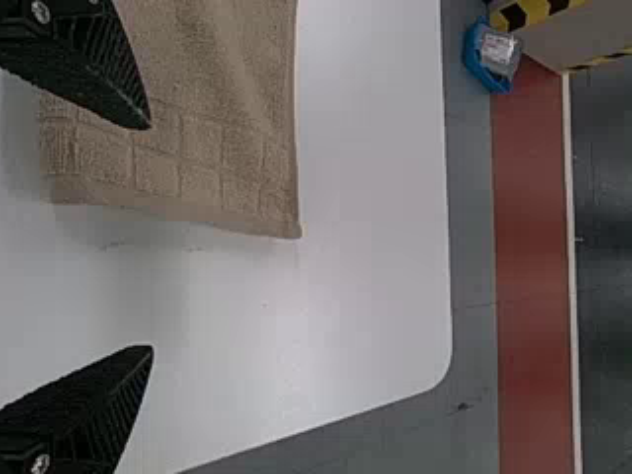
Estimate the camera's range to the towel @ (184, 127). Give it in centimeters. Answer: That's 26.5 centimeters.
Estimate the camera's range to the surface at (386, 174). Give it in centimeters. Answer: That's 38.6 centimeters.
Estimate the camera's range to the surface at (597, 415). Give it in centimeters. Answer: That's 263.1 centimeters.
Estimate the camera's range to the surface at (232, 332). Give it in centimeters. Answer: That's 28.7 centimeters.
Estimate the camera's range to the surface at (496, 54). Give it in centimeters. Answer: That's 188.1 centimeters.
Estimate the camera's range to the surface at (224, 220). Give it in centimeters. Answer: That's 27.6 centimeters.
